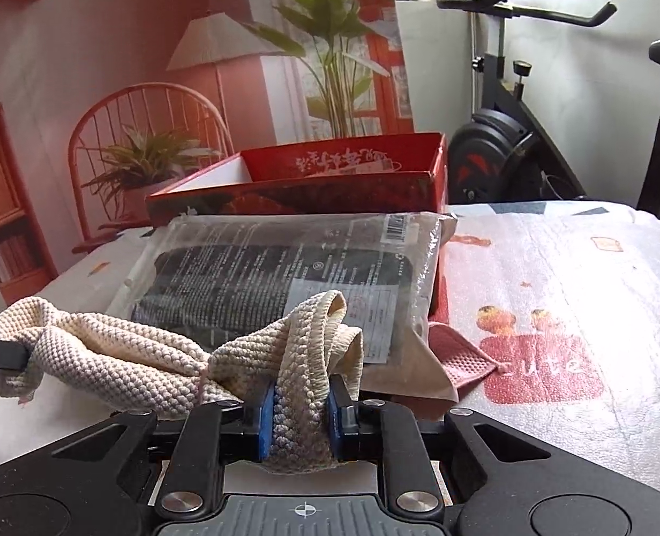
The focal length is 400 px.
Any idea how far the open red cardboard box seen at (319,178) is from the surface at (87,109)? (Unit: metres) 0.777 metres
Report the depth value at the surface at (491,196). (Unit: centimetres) 116.2 centimetres
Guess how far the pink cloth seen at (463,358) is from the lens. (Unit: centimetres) 29.3 centimetres
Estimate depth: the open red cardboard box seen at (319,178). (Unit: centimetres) 33.4 centimetres
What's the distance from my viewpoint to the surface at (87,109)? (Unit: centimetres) 77.3 centimetres
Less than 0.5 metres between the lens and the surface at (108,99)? nope
